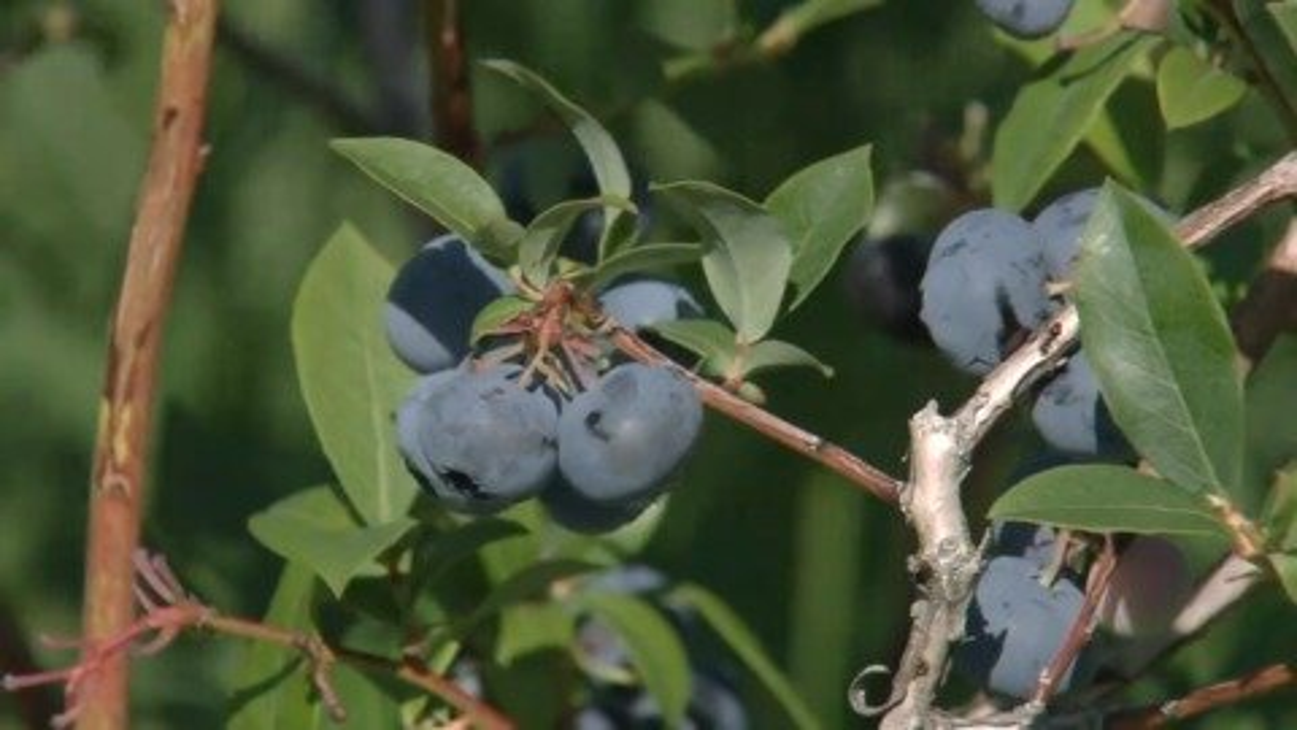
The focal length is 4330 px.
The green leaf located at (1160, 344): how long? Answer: 26 mm
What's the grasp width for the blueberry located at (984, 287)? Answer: 14 mm
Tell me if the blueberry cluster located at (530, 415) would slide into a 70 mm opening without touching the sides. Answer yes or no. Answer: yes
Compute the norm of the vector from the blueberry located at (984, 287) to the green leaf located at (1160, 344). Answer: 22 mm
